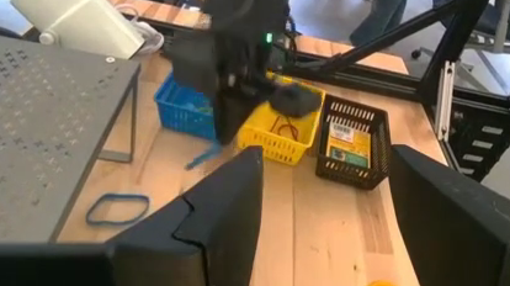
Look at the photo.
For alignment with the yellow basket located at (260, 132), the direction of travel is left.
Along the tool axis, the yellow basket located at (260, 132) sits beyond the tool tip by 40.3 centimetres.
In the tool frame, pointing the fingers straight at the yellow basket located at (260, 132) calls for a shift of 5.9 centimetres to the left and 18.6 centimetres down.
